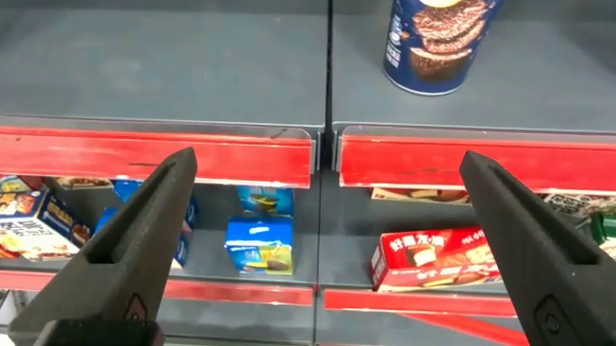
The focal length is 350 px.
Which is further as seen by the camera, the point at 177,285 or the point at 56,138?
the point at 177,285

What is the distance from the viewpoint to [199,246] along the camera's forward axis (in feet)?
2.062

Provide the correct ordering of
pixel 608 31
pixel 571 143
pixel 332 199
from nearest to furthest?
1. pixel 571 143
2. pixel 608 31
3. pixel 332 199

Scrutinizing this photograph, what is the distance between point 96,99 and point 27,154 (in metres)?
0.068

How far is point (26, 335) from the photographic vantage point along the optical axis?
0.199 feet

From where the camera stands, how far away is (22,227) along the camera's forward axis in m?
0.525

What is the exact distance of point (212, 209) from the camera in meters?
0.665

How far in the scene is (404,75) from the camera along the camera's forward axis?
0.261m

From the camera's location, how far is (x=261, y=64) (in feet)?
0.955

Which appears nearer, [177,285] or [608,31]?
[608,31]

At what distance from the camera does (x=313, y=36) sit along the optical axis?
310mm

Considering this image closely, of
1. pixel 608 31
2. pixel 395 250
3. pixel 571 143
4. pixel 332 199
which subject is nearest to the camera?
pixel 571 143

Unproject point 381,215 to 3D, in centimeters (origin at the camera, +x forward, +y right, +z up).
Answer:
(65.1, 13.8, -8.1)

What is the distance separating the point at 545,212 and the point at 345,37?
25.6 centimetres

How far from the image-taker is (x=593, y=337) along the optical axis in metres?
0.068

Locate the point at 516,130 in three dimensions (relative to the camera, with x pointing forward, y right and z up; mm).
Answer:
(250, 152, 31)

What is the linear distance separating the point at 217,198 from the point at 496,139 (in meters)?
0.535

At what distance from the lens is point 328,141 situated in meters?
0.269

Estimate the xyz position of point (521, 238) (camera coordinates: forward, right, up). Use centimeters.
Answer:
(9.1, 5.6, -1.7)

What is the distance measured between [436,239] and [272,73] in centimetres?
36.8

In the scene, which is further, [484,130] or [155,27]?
[155,27]

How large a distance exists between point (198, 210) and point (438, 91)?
52.8cm

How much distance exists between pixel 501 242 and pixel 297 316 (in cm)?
66.0
